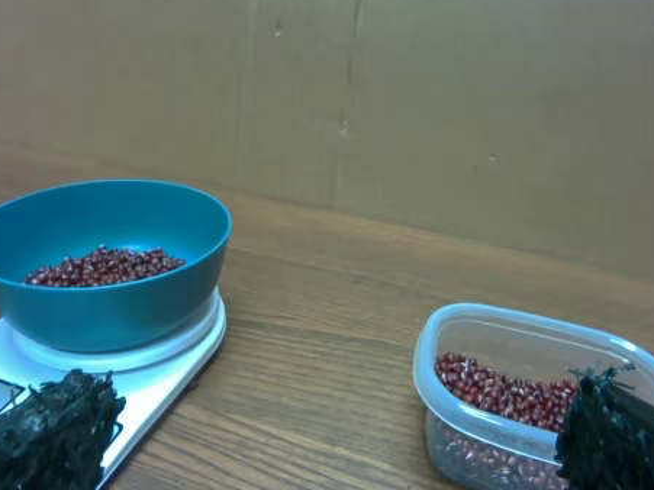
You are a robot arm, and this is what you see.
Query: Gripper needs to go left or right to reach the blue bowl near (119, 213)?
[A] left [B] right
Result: [A] left
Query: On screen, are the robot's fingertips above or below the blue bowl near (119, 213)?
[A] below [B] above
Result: [A] below
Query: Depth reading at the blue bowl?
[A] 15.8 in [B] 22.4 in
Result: [A] 15.8 in
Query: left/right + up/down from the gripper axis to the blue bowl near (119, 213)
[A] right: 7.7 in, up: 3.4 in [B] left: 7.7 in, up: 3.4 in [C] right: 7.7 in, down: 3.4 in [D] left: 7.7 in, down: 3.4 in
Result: [D] left: 7.7 in, down: 3.4 in
